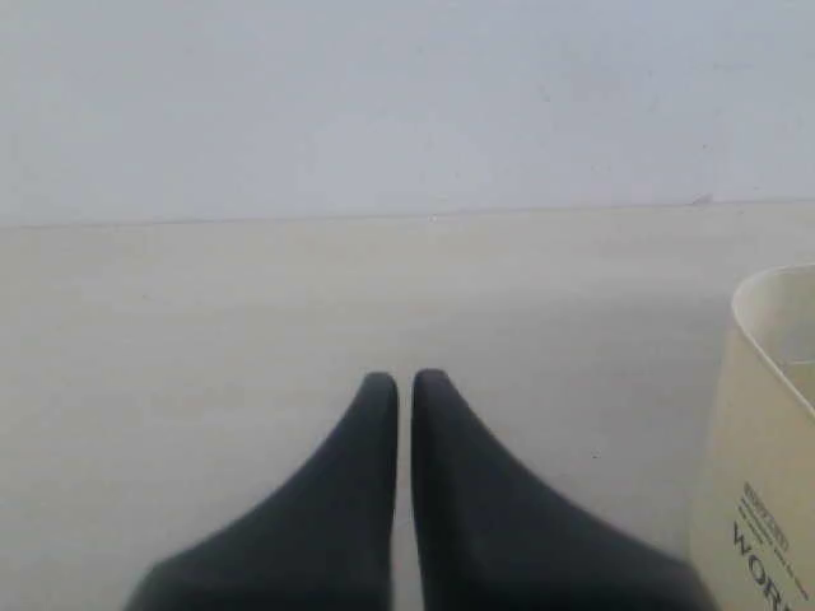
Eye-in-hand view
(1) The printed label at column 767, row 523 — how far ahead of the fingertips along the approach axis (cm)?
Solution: 8.6 cm
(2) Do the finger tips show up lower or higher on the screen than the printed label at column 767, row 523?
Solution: higher
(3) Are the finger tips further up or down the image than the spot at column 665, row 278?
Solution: down
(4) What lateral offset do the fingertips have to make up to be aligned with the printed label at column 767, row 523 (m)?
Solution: right 0.132 m
